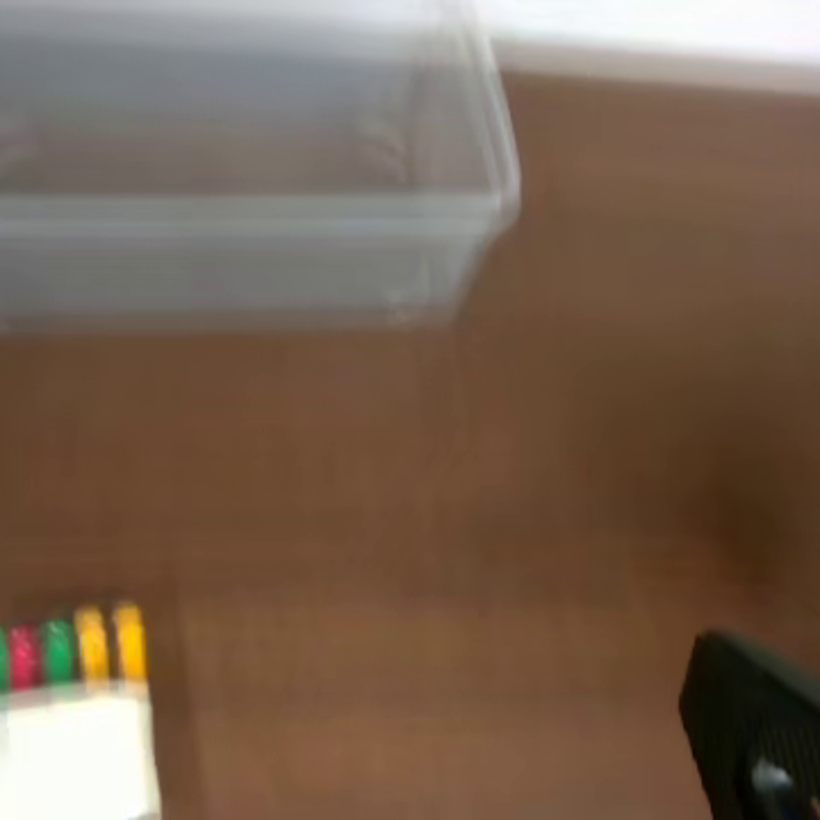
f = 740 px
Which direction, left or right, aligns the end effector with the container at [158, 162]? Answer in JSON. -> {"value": "left"}
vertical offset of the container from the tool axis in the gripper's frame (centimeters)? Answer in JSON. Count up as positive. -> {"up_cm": 0.8}
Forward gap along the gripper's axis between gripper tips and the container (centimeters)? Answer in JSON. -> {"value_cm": 41.4}
